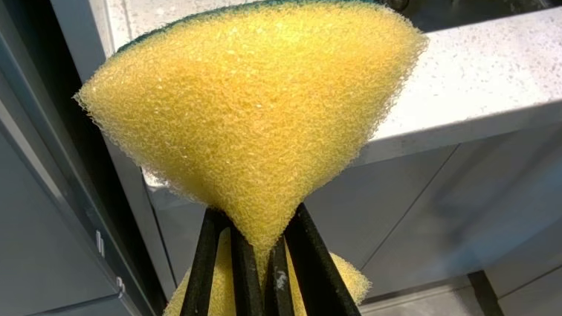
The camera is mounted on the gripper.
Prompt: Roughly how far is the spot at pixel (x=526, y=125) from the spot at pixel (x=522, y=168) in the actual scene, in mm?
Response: 143

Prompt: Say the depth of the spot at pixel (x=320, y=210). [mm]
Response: 545

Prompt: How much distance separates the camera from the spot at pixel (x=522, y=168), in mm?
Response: 590

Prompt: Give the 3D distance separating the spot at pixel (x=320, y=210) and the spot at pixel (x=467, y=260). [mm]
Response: 514

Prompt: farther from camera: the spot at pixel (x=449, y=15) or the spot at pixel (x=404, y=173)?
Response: spot at pixel (x=449, y=15)

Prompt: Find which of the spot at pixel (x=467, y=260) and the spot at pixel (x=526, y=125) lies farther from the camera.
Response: spot at pixel (x=467, y=260)

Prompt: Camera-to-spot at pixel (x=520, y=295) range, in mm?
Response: 986

